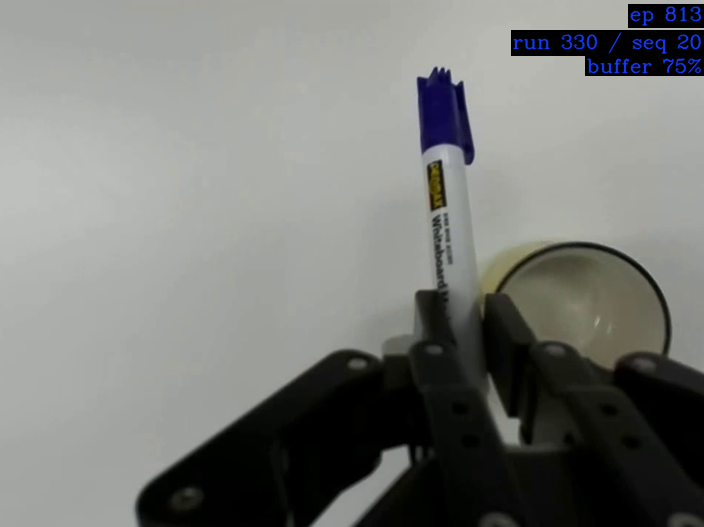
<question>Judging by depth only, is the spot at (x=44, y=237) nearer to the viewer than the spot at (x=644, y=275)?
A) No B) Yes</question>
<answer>A)</answer>
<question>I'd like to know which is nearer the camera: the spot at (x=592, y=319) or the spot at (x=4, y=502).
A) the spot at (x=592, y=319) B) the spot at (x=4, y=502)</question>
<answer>A)</answer>
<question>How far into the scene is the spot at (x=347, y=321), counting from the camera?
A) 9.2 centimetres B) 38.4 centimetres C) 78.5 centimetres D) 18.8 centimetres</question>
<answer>B)</answer>
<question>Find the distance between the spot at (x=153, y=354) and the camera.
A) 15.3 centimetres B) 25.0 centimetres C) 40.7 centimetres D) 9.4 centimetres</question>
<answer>C)</answer>
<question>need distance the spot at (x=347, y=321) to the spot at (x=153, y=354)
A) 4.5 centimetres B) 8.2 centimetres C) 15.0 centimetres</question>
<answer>C)</answer>
